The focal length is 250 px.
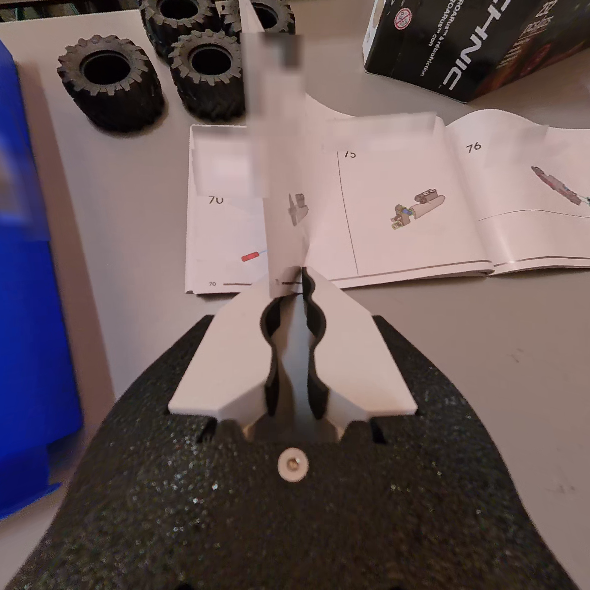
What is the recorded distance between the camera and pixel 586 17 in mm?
191

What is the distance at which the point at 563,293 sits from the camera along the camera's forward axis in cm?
16.9

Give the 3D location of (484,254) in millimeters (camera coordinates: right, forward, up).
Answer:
(122, 160, 26)

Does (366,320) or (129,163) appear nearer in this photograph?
(366,320)

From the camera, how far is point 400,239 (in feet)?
0.546

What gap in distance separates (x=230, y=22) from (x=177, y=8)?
51 millimetres

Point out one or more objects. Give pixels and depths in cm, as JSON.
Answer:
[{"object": "open instruction booklet", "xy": [415, 204], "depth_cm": 17.3}, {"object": "blue bin", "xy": [29, 287], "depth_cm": 11.8}, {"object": "black set box", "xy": [478, 44], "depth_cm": 17.7}]

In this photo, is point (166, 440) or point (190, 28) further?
point (190, 28)

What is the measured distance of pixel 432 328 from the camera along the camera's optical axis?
0.154m

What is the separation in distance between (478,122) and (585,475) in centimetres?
23.7

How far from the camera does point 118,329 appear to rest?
0.138 meters

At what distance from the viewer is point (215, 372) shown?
0.074m

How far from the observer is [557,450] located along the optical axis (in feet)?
0.463

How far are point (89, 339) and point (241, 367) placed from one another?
114 millimetres

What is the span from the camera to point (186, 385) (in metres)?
0.070

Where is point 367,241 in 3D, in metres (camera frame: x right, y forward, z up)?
(0.049, 0.165, 0.036)

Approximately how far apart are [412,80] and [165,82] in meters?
0.199

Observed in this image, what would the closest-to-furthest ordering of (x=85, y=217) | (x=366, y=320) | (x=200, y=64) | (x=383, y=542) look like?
(x=383, y=542)
(x=366, y=320)
(x=85, y=217)
(x=200, y=64)
